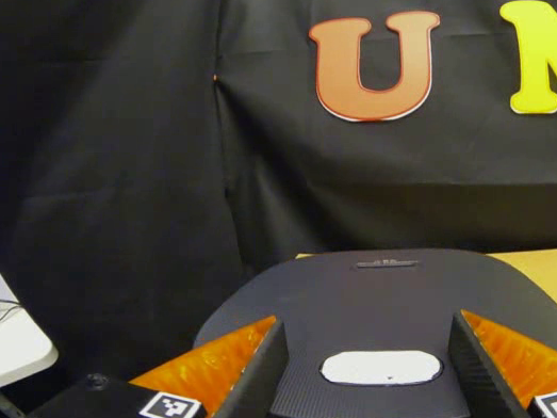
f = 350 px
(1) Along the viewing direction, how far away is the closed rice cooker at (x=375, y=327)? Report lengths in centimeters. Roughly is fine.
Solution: about 17 cm
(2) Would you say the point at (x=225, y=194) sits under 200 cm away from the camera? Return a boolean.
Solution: true
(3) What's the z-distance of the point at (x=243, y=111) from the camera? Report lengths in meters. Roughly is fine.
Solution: about 0.83 m
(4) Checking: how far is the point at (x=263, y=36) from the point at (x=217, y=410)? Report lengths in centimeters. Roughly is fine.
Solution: about 90 cm
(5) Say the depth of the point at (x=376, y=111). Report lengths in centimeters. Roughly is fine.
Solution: about 67 cm
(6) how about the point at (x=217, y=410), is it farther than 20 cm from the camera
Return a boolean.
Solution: false
